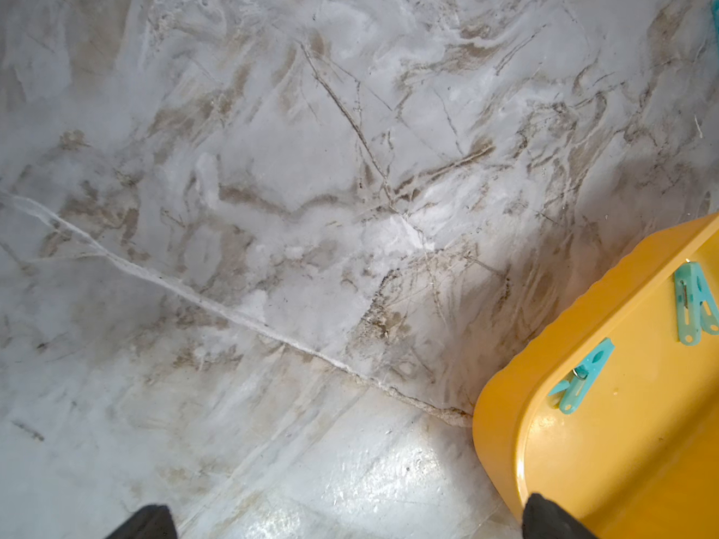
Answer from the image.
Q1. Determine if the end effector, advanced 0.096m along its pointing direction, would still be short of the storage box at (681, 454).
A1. yep

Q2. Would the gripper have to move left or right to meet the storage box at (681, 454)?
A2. Confirmed: right.

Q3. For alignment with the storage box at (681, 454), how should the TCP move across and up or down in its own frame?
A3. It's 0.249m to the right and 0.126m down.

